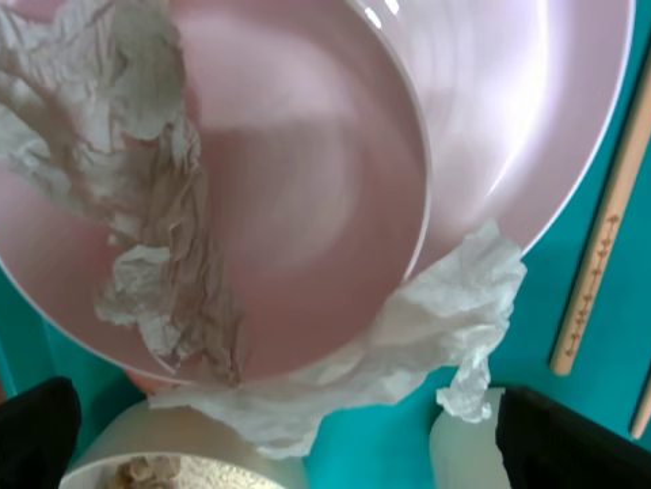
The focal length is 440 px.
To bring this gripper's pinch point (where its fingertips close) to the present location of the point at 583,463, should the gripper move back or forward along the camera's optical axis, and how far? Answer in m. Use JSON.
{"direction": "back", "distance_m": 0.022}

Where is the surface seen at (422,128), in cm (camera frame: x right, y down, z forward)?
(2.2, -2.7, 10.4)

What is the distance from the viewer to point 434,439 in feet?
0.66

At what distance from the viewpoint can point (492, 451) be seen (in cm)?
17.1

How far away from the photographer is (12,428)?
0.07 m

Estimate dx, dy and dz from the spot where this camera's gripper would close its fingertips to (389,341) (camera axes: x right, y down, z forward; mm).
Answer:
(25, -9, 21)

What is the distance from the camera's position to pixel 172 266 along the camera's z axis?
0.12m

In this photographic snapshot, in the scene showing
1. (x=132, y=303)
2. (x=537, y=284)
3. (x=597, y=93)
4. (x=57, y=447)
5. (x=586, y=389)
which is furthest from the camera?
(x=586, y=389)

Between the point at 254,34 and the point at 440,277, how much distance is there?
0.308 feet

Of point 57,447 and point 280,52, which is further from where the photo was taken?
point 280,52

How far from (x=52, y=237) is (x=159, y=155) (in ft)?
0.13

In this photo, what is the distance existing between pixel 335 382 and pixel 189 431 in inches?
3.04

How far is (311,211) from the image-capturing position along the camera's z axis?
0.16 metres

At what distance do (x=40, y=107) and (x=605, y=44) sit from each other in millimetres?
151

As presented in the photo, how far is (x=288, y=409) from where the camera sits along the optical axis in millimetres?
118

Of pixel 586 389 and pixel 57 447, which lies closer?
pixel 57 447

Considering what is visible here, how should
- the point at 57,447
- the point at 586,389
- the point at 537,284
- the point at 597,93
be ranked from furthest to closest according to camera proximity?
1. the point at 586,389
2. the point at 537,284
3. the point at 597,93
4. the point at 57,447

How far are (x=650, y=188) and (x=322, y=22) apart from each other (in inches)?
5.33

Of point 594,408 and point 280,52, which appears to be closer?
point 280,52

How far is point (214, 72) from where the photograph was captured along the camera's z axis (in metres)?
0.14

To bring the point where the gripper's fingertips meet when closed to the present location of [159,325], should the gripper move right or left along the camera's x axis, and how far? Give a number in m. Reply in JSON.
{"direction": "left", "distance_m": 0.040}

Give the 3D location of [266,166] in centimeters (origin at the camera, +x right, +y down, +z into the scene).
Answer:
(-2.1, -2.7, 15.4)

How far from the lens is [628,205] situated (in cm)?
17.2

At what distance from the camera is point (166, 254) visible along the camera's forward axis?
11.1 cm

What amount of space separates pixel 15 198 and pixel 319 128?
0.09m

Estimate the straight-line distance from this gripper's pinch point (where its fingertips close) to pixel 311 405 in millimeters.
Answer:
25

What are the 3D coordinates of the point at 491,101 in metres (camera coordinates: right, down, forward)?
(0.054, -0.047, 0.149)
